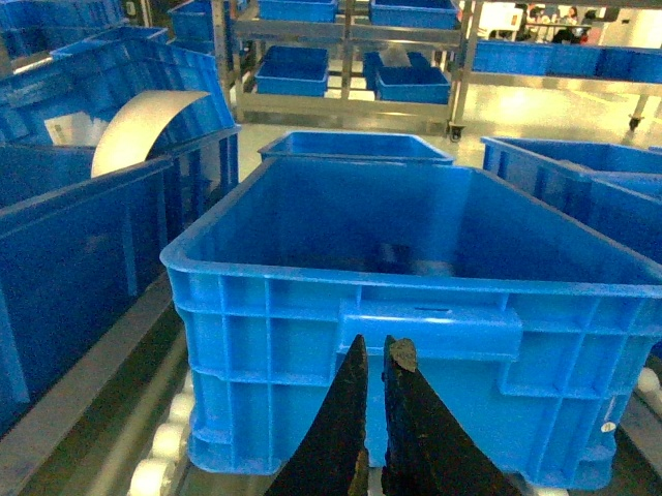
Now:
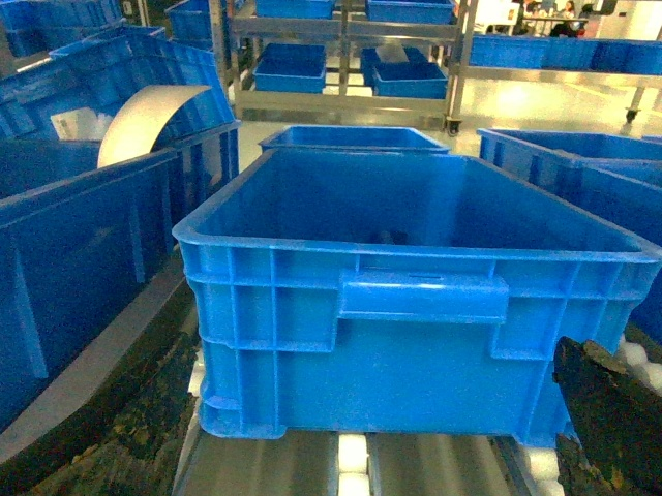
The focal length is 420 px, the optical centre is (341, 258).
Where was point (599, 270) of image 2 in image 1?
[619, 304]
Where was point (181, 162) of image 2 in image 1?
[178, 169]
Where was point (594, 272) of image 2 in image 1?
[613, 306]
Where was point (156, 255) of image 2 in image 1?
[150, 266]
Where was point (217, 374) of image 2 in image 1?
[207, 406]
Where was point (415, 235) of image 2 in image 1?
[418, 248]
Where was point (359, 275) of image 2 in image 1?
[361, 307]
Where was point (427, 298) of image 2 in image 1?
[434, 333]
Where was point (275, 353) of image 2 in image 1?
[270, 386]
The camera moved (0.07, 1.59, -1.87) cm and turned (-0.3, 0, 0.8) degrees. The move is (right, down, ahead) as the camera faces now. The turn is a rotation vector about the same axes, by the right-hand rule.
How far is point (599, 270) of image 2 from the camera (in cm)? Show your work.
Match in image 1: (619, 304)
Lens distortion: small
With the camera's turn undone = (619, 304) rotated by (0.3, 0, -0.8) degrees = (619, 298)
Parallax in y = 298 - 270 = 28 px
Pixels from centre = 298 - 258 = 40 px
Depth = (focal length * move down - pixels from centre * move ahead) / parallax = (420 * 1.59 - 40 * (-1.87)) / 28 = (667.8 - (-74.8)) / 28 = 742.6 / 28 = 26.5 cm
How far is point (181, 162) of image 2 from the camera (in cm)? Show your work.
Match in image 1: (178, 169)
Lens distortion: small
With the camera's turn undone = (178, 169) rotated by (0.3, 0, -0.8) degrees = (177, 169)
Parallax in y = 169 - 162 = 7 px, too small to triangulate
Estimated depth ≈ 65.8 cm
